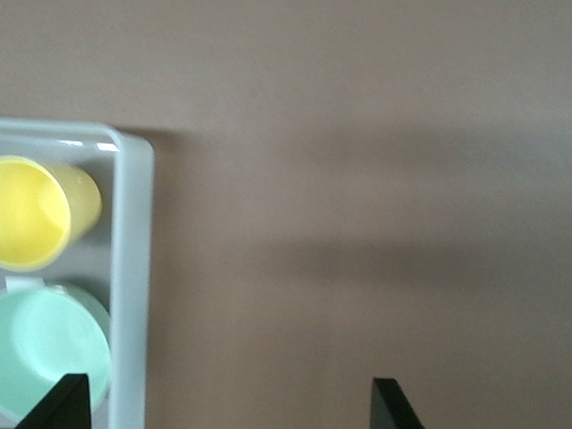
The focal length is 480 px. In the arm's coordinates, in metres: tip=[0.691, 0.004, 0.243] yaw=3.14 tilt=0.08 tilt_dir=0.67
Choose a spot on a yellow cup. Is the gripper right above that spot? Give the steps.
Yellow cup: pixel (27, 207)
Going straight down, the gripper lands at: (267, 258)
Offset right in the image ≈ -0.187 m
Offset up in the image ≈ 0.050 m
Image right, in the arm's axes = (cos(yaw), sin(yaw)) = (cos(3.14), sin(3.14)) = (-1.000, 0.002)
Image up, in the arm's axes = (-sin(yaw), cos(yaw)) = (-0.002, -1.000)
Move = offset right · image right + offset up · image up = -0.187 · (-1.000, 0.002) + 0.050 · (-0.002, -1.000) = (0.187, -0.050) m
Goal = tip + move = (0.691, 0.004) + (0.187, -0.050) = (0.878, -0.046) m
Distance to move = √(0.187² + (-0.050)²) = 0.194 m
Lined up (within 0.02 m)? 0.194 ≥ 0.02, so no
